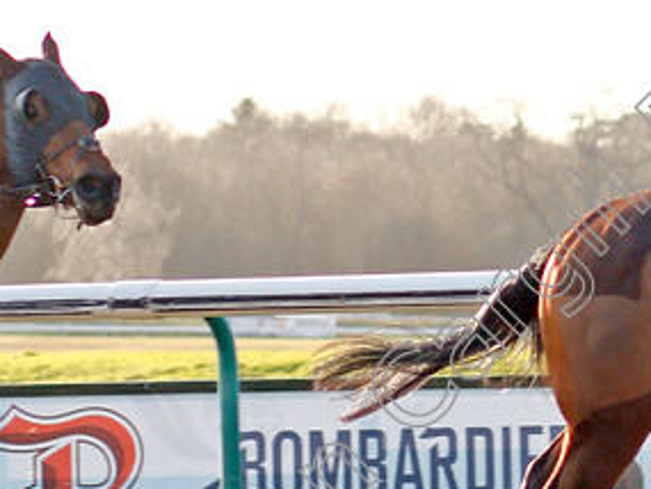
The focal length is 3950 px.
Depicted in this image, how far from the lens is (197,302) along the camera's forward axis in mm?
12362

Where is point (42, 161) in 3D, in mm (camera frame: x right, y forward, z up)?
(-783, 10946, 231)

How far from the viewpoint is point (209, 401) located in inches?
554

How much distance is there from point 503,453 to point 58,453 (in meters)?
1.60

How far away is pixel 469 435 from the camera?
45.6 feet

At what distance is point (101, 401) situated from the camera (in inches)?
558

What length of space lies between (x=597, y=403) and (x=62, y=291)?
2.93 meters

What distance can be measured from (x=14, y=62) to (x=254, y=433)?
2.88m

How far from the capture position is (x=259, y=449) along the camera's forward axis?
13785 millimetres

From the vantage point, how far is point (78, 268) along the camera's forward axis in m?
56.8

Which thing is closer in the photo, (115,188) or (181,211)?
(115,188)

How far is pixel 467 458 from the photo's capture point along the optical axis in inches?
547

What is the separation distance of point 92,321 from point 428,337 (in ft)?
5.62

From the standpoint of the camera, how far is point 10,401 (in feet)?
46.8

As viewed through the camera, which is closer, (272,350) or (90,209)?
(90,209)

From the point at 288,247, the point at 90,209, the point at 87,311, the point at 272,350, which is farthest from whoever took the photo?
the point at 288,247

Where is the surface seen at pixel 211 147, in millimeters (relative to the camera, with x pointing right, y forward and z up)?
(-2088, 72289, 1775)

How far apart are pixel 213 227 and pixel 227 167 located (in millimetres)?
3938

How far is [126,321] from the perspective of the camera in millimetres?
12979

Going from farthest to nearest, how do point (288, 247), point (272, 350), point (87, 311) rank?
point (288, 247), point (272, 350), point (87, 311)

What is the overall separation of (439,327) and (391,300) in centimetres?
18

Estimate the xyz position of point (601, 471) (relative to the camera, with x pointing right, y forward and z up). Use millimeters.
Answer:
(742, 10612, -610)

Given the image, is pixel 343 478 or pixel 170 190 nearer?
pixel 343 478
